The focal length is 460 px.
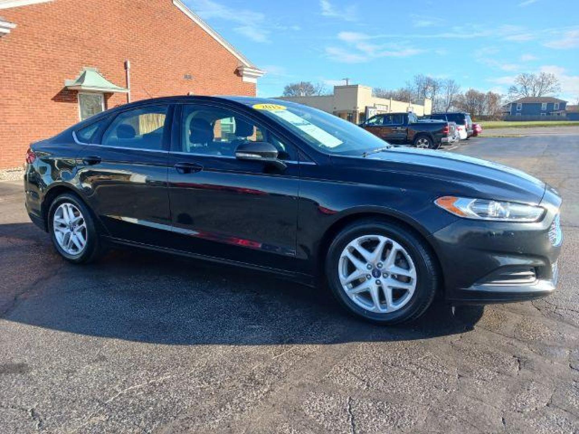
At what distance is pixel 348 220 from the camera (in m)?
3.32

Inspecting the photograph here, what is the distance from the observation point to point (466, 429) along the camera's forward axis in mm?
2234

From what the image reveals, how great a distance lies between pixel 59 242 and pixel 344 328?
3194 mm

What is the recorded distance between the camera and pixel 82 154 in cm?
455

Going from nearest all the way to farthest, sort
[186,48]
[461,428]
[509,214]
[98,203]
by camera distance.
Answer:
[461,428]
[509,214]
[98,203]
[186,48]

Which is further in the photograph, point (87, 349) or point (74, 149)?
point (74, 149)

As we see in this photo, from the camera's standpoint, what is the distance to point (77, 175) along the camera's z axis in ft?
14.9

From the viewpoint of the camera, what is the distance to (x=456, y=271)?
301cm

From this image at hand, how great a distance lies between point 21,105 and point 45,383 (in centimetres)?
1206

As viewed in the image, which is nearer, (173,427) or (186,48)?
(173,427)

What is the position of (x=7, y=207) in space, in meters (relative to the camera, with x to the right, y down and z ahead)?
(-4.74, -0.15, 7.81)

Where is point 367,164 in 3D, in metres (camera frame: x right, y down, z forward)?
(0.56, -0.38, 3.33)

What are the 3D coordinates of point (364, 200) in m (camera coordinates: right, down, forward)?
(0.51, -0.11, 3.19)

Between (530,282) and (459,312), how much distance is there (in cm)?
64

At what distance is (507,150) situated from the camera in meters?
20.8

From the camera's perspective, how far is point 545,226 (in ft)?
9.94

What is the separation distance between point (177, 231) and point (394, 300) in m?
1.93

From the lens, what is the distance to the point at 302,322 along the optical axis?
3.41 meters

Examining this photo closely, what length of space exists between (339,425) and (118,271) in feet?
9.90

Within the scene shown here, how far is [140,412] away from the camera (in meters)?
2.39

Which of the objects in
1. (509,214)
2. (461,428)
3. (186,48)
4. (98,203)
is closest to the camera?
(461,428)

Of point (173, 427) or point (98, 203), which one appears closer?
point (173, 427)

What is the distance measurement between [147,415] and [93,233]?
262 centimetres
